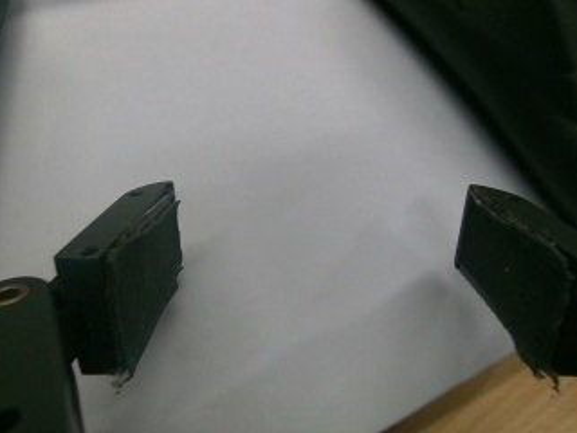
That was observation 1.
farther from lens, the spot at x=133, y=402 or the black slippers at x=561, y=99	The black slippers at x=561, y=99
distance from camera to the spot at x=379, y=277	11.0cm
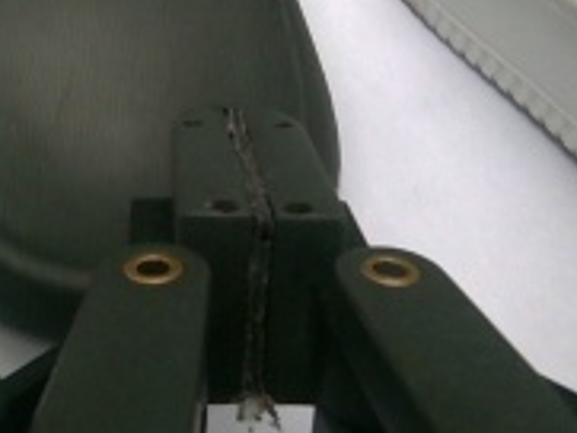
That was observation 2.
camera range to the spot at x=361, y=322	7.0cm
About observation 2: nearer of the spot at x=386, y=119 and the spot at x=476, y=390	The spot at x=476, y=390
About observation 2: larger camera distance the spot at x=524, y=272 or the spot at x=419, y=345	The spot at x=524, y=272
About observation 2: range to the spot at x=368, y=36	17.9cm
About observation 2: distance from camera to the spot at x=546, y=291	15.0cm
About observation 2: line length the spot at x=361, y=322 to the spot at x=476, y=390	1.3cm
